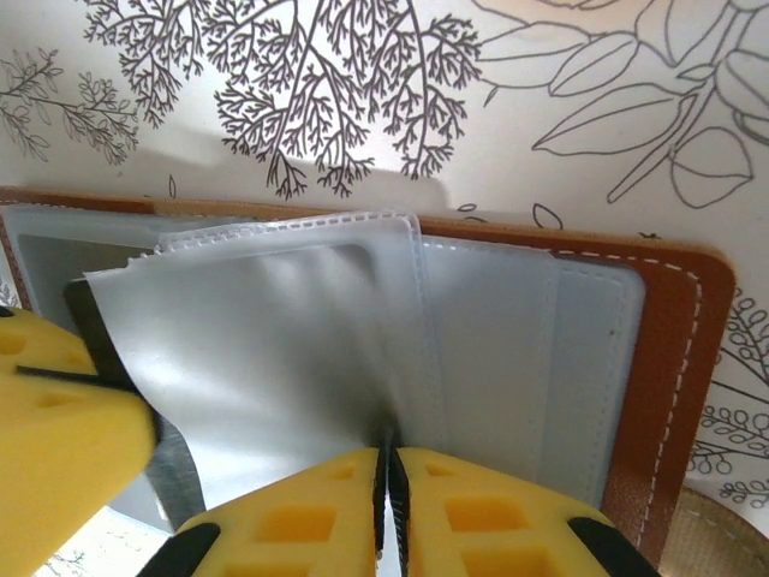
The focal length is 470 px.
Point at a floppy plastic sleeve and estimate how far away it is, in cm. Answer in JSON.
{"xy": [276, 349], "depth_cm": 8.4}
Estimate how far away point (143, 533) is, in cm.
16.8
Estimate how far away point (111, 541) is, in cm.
18.4
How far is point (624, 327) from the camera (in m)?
0.066
